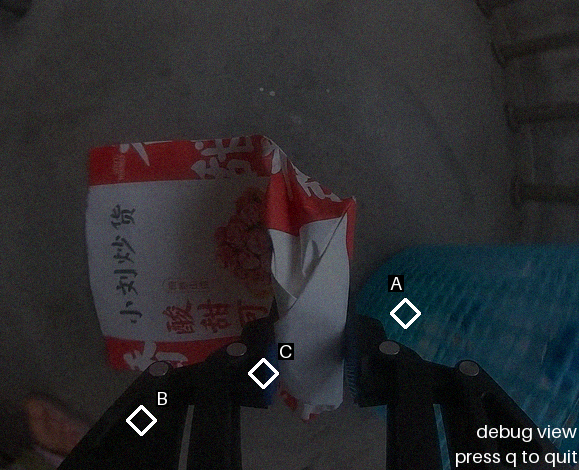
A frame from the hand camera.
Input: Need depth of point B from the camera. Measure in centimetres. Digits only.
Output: 4.6
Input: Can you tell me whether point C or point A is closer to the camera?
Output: point C
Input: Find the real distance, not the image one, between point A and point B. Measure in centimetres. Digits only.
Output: 17.3
